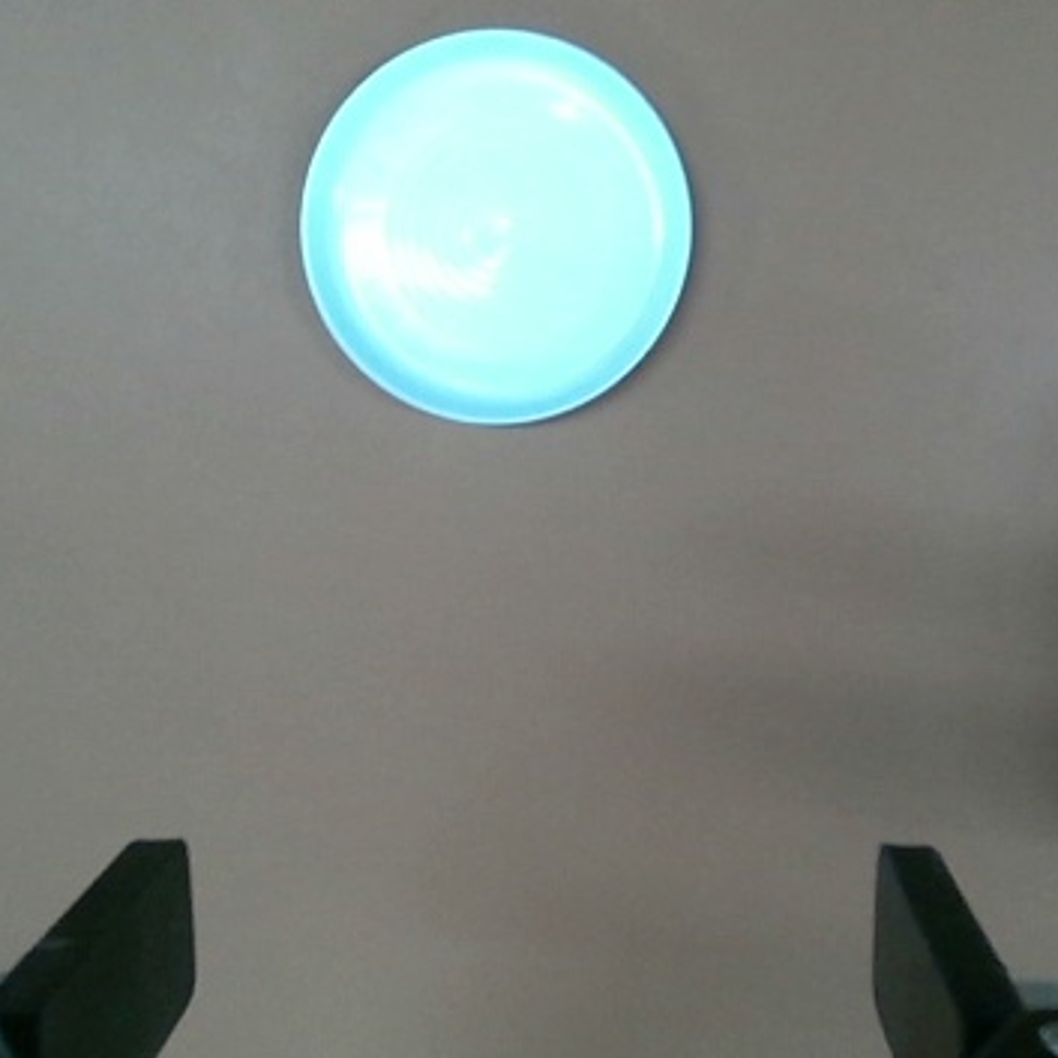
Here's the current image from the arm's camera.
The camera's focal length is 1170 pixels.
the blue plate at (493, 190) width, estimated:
7.3 inches.
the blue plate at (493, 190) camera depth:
22.1 inches.
